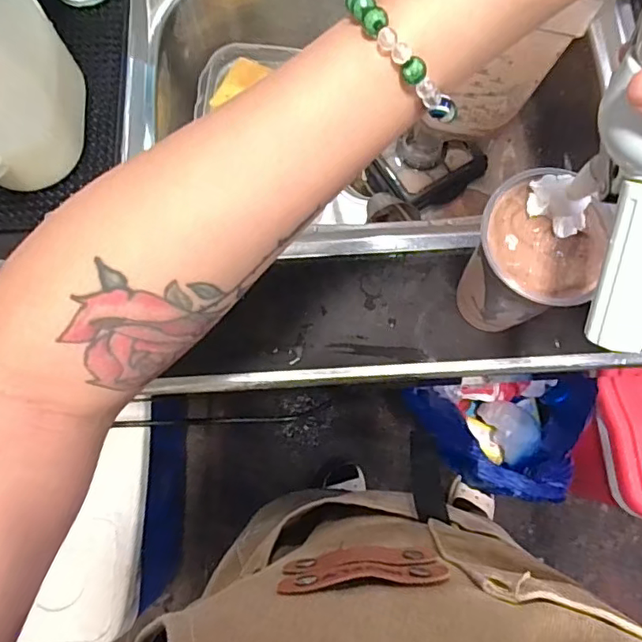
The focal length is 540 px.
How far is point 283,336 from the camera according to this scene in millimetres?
500

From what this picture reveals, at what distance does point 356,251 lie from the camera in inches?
20.10

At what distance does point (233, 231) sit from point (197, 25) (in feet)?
1.690

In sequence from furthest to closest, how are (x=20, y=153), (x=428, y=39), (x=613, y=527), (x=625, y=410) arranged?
(x=613, y=527) > (x=625, y=410) > (x=20, y=153) > (x=428, y=39)

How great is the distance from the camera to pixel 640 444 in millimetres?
872

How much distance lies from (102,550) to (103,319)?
72.9cm

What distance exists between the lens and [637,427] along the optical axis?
2.881ft

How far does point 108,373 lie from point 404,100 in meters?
0.137

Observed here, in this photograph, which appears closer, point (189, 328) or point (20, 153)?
point (189, 328)

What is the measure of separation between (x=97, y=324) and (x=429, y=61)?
0.136 m

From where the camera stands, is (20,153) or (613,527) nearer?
(20,153)

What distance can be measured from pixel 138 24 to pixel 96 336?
1.694 feet

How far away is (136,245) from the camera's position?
18.2 cm

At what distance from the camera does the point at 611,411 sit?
89.6cm

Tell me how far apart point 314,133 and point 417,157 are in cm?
57.2

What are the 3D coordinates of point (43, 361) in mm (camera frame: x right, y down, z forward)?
(-93, 13, 186)

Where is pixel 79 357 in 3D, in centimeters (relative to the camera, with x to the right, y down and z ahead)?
(-8.2, 1.2, 19.0)

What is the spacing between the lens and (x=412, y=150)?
0.715m

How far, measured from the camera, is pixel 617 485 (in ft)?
2.938

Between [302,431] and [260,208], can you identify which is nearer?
[260,208]

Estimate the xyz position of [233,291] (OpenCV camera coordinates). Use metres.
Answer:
(-0.033, -0.011, 0.204)

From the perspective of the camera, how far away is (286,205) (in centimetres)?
18.3

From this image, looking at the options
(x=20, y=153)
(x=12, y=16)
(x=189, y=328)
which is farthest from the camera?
(x=20, y=153)
